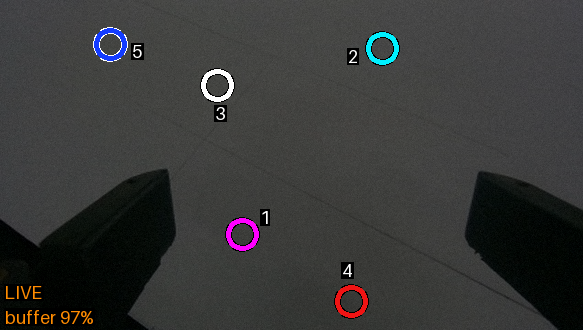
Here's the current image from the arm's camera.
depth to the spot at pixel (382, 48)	0.253 m.
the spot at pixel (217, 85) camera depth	0.234 m.
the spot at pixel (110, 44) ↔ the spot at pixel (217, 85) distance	0.108 m.
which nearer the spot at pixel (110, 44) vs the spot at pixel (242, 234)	The spot at pixel (242, 234).
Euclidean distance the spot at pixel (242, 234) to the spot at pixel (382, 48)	0.191 m.
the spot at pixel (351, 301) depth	0.164 m.
